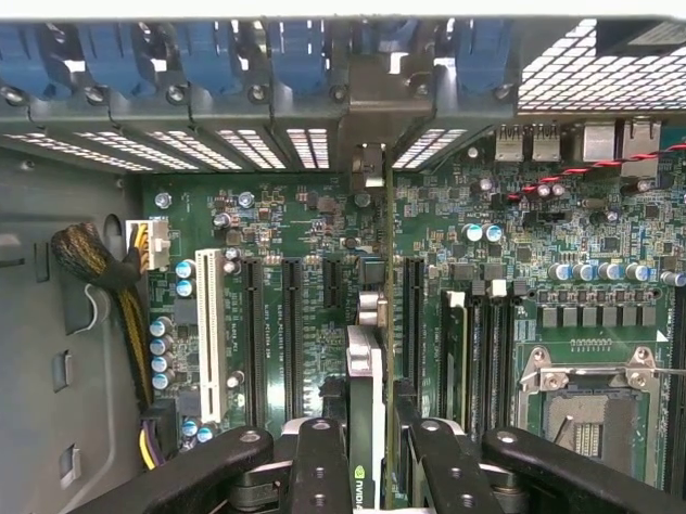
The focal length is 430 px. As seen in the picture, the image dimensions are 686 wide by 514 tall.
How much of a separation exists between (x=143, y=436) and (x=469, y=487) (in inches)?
6.81

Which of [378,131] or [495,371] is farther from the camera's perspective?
[495,371]

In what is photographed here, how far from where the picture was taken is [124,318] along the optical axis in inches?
8.01

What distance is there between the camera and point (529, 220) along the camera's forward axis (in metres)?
0.22

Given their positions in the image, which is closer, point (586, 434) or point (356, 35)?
point (356, 35)

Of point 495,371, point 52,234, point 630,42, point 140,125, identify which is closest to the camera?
point 630,42

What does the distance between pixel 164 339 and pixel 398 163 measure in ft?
0.48

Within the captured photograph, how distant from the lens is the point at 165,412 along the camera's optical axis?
0.690 feet

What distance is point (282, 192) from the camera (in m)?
0.22

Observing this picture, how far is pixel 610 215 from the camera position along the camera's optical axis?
208mm

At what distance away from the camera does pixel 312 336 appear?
22.3 cm

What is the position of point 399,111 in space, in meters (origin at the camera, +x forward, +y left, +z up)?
(0.111, -0.015, 0.038)

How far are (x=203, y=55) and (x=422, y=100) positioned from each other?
5.4cm

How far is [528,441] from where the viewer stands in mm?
98

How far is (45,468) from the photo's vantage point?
153 millimetres

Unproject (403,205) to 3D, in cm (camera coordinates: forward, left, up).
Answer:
(21.9, -3.1, 2.6)

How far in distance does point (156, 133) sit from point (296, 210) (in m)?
0.10
